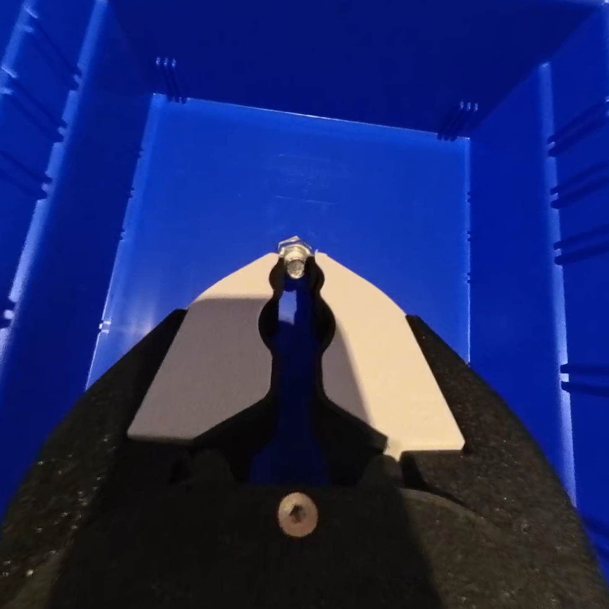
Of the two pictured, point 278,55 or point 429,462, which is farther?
point 278,55

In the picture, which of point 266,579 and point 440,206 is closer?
point 266,579

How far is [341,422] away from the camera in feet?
0.23

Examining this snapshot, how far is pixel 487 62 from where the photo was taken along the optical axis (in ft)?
0.48

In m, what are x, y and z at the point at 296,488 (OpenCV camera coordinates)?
(-0.001, 0.028, 0.054)

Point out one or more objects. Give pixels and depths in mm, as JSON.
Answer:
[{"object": "deep blue bin", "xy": [23, 146], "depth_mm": 106}]

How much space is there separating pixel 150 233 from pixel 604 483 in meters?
0.20

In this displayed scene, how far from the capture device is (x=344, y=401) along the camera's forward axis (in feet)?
0.23

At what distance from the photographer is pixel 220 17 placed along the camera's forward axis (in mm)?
134

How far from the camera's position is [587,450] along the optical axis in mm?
117

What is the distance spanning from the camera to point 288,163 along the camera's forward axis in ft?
0.59

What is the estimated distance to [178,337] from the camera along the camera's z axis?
8.4 centimetres

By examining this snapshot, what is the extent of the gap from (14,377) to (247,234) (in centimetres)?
11.0

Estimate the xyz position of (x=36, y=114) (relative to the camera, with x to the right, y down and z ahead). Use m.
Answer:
(-0.092, -0.065, 0.108)

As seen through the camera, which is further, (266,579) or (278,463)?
(278,463)

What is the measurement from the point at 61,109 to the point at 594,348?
207mm

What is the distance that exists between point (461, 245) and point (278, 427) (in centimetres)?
13.3

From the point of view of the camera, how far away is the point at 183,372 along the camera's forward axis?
7.5 cm
